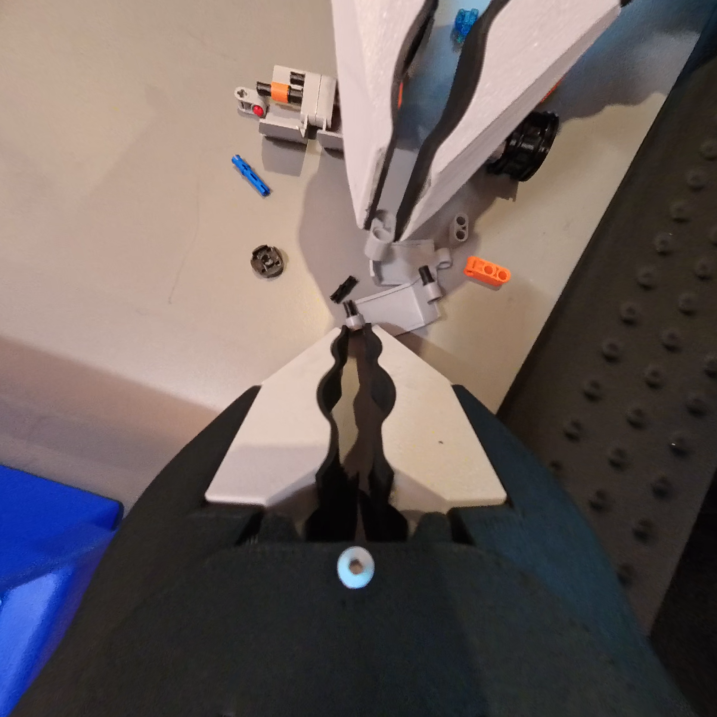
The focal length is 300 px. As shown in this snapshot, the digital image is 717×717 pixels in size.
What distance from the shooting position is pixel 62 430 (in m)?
0.138

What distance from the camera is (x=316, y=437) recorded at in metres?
0.077

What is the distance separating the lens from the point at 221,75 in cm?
16.4

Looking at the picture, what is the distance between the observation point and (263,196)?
0.159 m

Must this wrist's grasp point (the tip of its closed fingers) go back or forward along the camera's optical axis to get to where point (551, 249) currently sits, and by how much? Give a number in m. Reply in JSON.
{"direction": "forward", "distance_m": 0.019}

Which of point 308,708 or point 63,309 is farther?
point 63,309

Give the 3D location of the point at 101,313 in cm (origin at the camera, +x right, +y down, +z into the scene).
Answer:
(-12.4, -2.2, 14.5)

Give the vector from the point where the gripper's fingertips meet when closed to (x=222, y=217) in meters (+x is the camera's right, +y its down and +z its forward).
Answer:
(-0.071, -0.058, 0.004)

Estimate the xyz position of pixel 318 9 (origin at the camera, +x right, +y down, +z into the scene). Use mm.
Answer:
(-23, -201, 174)

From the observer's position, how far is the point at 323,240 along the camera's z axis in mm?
160

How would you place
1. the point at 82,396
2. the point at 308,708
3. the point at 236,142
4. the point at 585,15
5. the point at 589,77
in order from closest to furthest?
1. the point at 308,708
2. the point at 585,15
3. the point at 82,396
4. the point at 236,142
5. the point at 589,77

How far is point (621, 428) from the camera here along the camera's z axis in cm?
14.1

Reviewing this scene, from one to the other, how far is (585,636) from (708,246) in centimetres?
21.2

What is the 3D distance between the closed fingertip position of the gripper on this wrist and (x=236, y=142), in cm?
12.0

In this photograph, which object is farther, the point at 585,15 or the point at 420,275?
the point at 420,275

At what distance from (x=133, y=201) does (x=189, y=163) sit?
1.36 inches

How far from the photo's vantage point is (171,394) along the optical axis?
0.145m

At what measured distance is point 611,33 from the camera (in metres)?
0.190

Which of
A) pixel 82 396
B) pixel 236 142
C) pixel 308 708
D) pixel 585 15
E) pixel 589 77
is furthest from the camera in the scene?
pixel 589 77

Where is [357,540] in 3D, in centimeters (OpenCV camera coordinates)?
(-0.1, 8.7, 14.5)

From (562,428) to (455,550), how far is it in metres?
0.119

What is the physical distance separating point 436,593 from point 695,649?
0.190 meters

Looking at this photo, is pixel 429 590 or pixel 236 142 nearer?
pixel 429 590

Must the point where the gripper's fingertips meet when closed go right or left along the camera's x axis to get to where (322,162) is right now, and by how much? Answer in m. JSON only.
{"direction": "left", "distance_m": 0.020}

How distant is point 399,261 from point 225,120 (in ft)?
0.395

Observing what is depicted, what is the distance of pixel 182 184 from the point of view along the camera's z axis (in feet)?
0.511

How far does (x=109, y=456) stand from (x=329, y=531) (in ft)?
0.355
